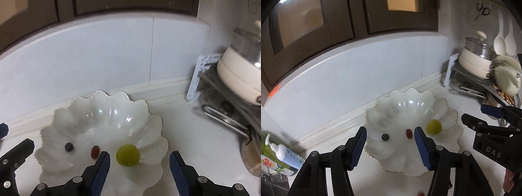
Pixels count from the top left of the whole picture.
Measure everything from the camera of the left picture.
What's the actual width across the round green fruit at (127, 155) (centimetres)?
Roughly 4.8 cm.

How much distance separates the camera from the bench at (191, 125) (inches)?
Roughly 14.0 in.

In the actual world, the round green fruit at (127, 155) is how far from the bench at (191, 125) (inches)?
Roughly 8.2 in.

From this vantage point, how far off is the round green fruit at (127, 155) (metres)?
Roughly 0.246 m.

